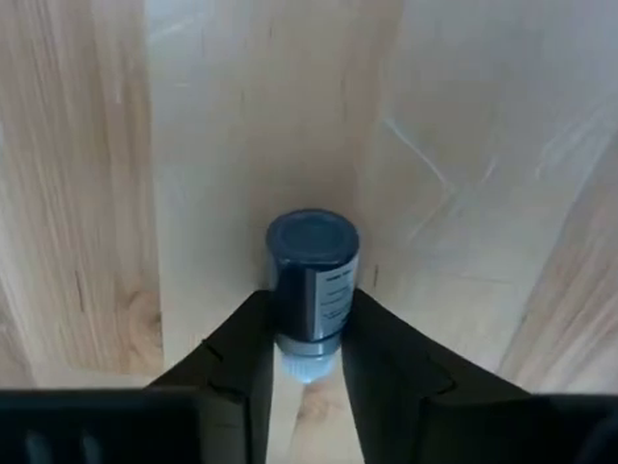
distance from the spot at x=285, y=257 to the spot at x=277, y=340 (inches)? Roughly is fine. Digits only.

1

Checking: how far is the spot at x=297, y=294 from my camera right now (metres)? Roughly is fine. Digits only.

0.09

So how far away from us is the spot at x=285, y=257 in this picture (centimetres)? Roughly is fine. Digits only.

8

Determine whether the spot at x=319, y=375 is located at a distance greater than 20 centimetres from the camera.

No.

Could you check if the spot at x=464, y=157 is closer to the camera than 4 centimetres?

No.

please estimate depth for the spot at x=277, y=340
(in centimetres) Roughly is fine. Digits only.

10

